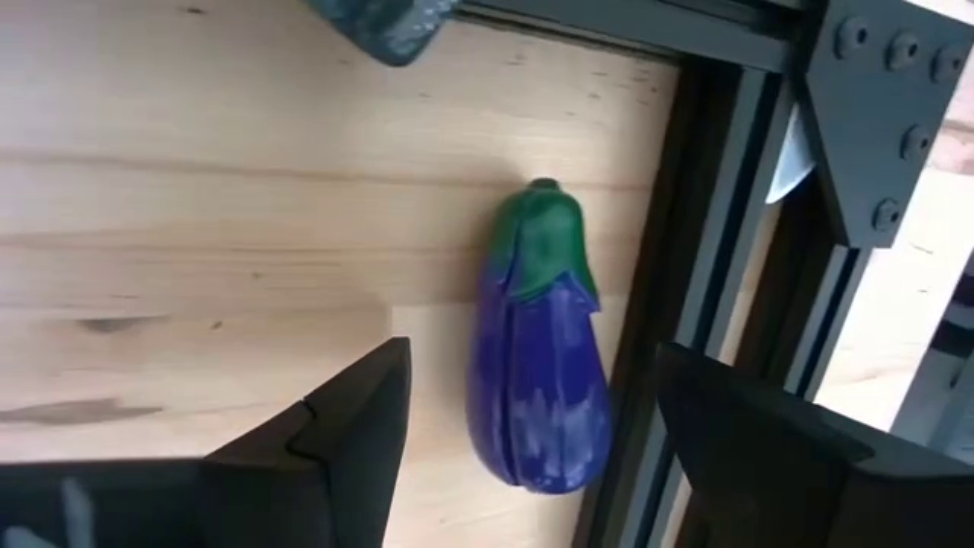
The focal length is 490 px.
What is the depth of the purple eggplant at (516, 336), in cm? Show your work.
True span ≈ 2.8 cm
Endpoints: (475, 336), (594, 336)
Span in the image = 594 − 475 = 119 px
Distance = focal length × true span ÷ span in the image = 490 × 2.8 ÷ 119 = 11.5 cm
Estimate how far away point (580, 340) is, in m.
0.115
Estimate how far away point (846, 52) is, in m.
0.128
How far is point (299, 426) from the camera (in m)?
0.066
